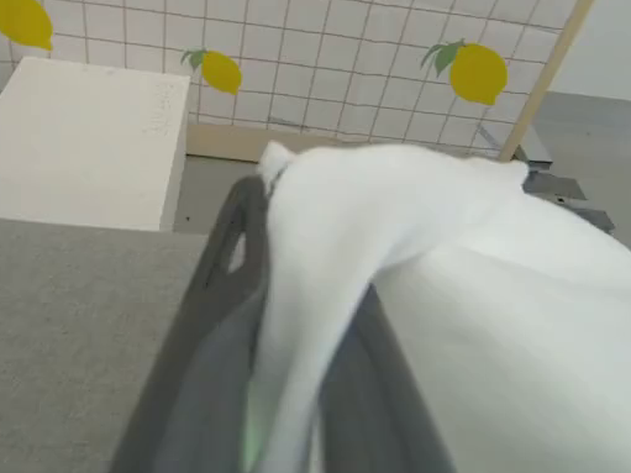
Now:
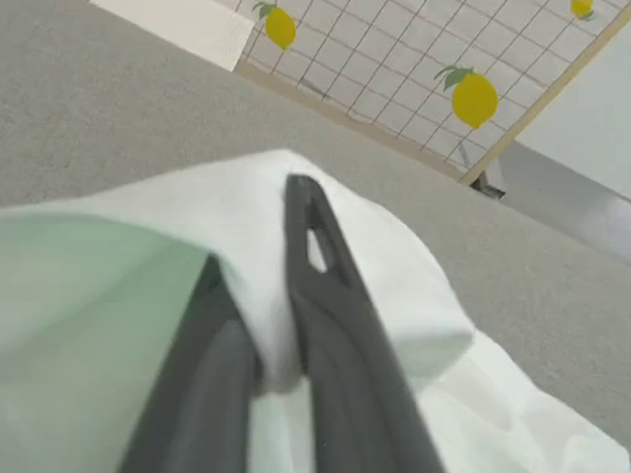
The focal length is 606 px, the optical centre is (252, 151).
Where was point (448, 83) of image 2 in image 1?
[440, 66]
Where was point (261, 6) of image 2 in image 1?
[189, 56]
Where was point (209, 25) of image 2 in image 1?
[135, 100]
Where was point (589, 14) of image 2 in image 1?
out of view
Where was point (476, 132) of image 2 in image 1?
[493, 109]
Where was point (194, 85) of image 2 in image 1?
[20, 320]
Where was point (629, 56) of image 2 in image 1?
out of view
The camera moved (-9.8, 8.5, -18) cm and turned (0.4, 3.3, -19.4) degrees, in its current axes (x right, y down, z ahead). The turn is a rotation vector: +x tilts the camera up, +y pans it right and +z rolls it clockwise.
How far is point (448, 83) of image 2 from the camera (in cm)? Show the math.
Match in image 1: (440, 66)
Lens distortion: small
Without the rotation = (440, 66) rotated by (-0.4, -3.3, 19.4) degrees = (419, 132)
Shift in y = 132 - 83 = 49 px
Pixels from centre = 132 - 151 = -19 px
Depth = (focal length × move down - pixels from centre × move ahead) / shift = (606 × 8.5 - (-19) × (-18)) / 49 = (5151 - 342) / 49 = 4809 / 49 = 98.1 cm
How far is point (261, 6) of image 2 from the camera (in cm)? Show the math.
Match in image 1: (189, 56)
Lens distortion: small
Without the rotation = (189, 56) rotated by (-0.4, -3.3, 19.4) degrees = (189, 38)
Shift in x = 189 - 261 = -72 px
Pixels from centre = 189 - 252 = -63 px
Depth = (focal length × move right - pixels from centre × move ahead) / shift = (606 × (-9.8) - (-63) × (-18)) / (-72) = (-5938.8 - 1134) / (-72) = -7072.8 / (-72) = 98.2 cm
